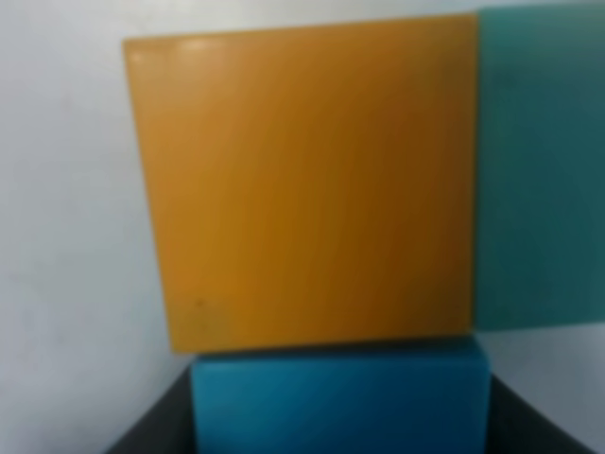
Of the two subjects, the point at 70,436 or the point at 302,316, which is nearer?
the point at 302,316

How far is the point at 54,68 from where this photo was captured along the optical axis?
0.097 metres

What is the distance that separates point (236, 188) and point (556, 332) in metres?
0.073

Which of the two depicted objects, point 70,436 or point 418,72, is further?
point 70,436

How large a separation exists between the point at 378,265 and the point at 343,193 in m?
0.012

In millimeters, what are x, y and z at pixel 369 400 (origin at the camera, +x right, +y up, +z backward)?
(10, -26, -87)

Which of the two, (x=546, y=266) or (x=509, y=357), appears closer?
(x=546, y=266)

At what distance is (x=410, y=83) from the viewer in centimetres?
7.5

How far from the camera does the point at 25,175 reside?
0.102 metres

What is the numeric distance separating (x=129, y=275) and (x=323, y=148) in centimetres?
4.9

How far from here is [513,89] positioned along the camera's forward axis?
7.6 centimetres

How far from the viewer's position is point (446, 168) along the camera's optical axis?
3.07 inches

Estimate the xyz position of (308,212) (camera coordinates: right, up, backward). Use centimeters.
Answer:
(0.1, 0.2, -7.9)

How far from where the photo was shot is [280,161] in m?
0.077

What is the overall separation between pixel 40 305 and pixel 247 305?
0.153 ft

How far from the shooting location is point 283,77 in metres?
0.074

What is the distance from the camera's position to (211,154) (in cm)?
7.7

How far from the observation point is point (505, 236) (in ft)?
0.267

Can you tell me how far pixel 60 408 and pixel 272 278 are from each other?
0.059m

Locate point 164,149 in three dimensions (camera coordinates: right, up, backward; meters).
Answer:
(-0.018, 0.010, -0.076)
